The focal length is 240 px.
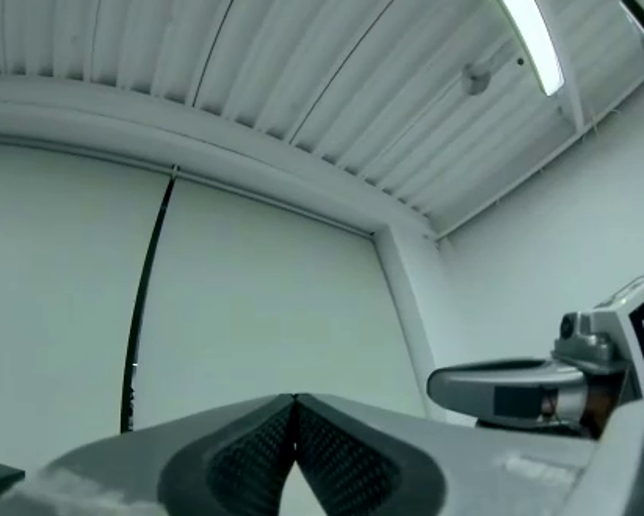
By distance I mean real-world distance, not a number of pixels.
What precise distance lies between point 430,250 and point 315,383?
1.879m

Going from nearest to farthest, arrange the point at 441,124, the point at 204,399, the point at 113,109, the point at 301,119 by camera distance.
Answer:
the point at 204,399 → the point at 113,109 → the point at 301,119 → the point at 441,124

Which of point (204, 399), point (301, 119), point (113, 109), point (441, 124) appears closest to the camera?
point (204, 399)

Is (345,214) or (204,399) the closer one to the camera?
(204,399)

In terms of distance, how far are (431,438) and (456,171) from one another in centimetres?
259.1

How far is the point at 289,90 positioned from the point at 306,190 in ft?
2.226

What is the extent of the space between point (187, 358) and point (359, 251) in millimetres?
1482

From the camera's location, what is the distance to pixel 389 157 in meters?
1.914

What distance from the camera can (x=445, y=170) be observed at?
2.101m

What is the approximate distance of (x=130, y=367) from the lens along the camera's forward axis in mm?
699

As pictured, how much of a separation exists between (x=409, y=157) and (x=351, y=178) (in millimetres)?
543

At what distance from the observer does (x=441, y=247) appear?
2627 millimetres

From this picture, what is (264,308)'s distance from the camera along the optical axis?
119.6 centimetres

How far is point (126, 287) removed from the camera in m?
0.814

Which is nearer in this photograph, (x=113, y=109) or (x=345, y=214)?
(x=113, y=109)

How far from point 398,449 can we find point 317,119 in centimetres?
179.7

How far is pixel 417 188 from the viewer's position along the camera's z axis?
225.4cm

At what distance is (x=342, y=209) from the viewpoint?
6.097 ft

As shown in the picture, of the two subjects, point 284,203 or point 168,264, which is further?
point 284,203

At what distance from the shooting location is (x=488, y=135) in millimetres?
1819

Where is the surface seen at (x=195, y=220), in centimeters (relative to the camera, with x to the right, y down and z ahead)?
(-72.1, -22.6, 122.3)

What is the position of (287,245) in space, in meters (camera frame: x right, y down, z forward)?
(-0.223, -0.083, 1.528)

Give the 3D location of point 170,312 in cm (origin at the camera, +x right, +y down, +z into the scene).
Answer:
(-68.2, 24.6, 91.0)
